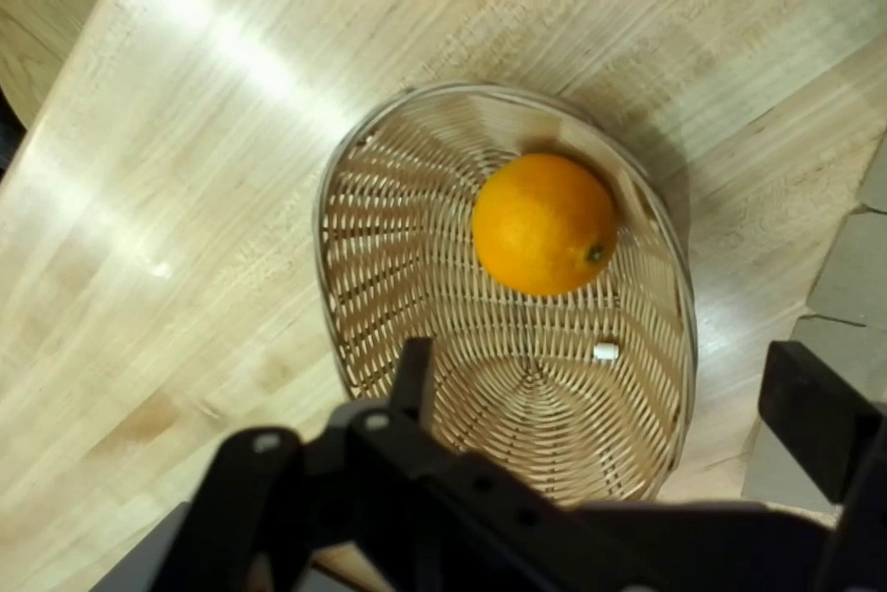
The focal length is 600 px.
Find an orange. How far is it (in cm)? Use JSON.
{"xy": [544, 224], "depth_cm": 21.6}
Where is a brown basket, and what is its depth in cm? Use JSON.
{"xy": [529, 437], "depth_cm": 32.0}
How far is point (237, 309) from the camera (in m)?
0.367
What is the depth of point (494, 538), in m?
0.079
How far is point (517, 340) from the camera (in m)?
0.311
